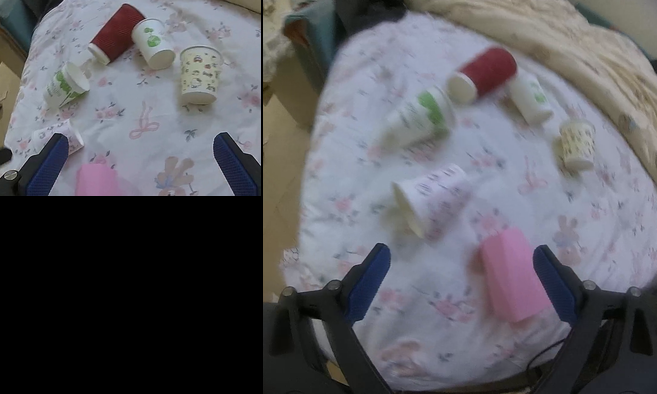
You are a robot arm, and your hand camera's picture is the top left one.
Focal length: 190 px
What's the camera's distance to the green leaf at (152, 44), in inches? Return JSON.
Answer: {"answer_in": 13.1}
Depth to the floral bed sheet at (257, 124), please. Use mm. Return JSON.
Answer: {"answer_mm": 234}
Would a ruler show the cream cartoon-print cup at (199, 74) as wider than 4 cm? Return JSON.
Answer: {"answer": true}
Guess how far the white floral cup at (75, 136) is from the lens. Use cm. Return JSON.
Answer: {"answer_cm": 28.1}
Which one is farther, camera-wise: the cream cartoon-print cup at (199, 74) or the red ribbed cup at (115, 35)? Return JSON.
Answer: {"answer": "red ribbed cup"}
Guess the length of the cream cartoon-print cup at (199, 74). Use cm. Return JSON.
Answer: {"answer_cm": 8.8}
